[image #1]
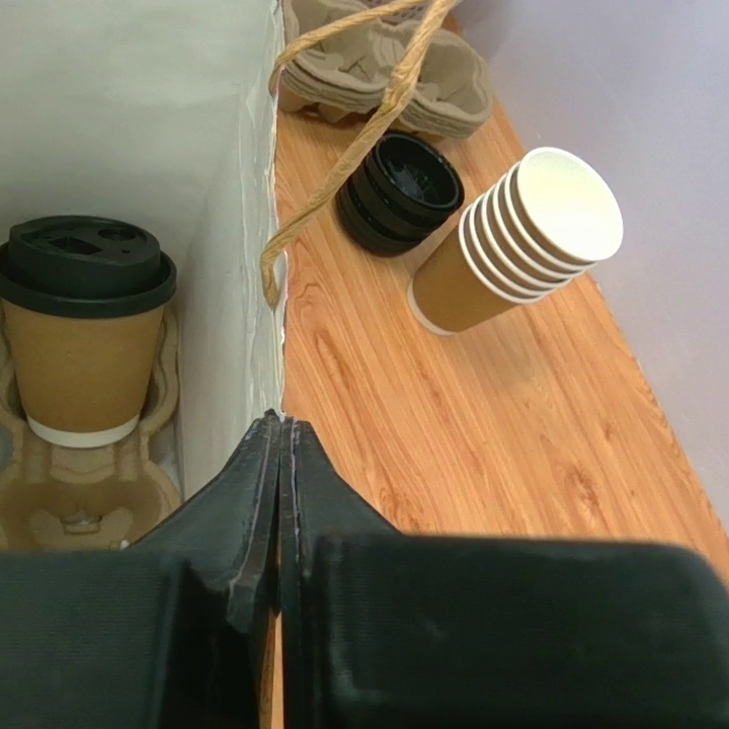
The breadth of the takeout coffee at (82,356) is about 71 millimeters.
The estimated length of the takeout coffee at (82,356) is 118 millimeters.
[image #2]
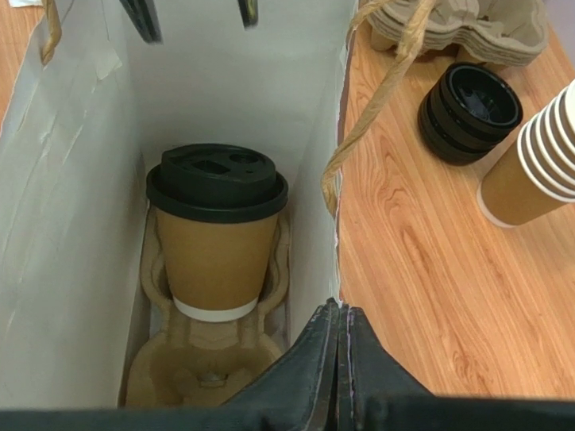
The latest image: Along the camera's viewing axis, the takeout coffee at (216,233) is 299 millimeters out.
